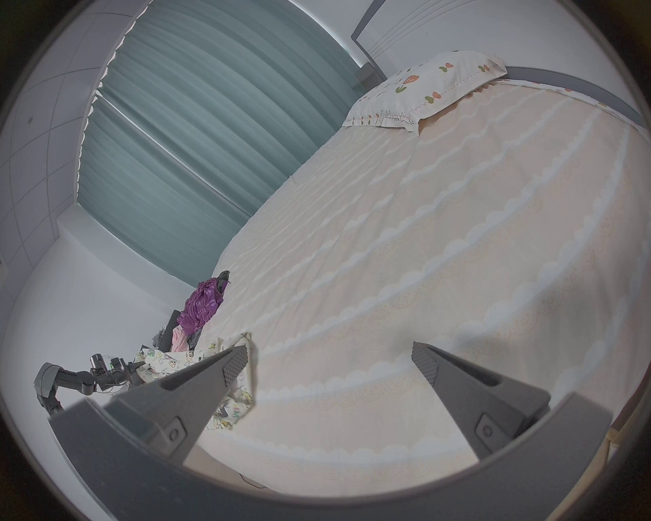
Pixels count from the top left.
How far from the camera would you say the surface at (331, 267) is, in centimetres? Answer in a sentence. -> The z-distance from the camera to the surface at (331, 267) is 28.1 cm.
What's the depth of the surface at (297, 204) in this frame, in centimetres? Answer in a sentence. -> Seen from the camera, the surface at (297, 204) lies at a depth of 62.0 cm.
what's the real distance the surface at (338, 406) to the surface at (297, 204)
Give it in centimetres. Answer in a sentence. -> Taking depth into account, the surface at (338, 406) and the surface at (297, 204) are 60.1 cm apart.
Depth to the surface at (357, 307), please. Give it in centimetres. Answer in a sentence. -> The range from the camera to the surface at (357, 307) is 20.6 cm.
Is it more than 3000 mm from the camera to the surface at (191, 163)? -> No
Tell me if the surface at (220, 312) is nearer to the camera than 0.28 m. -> No
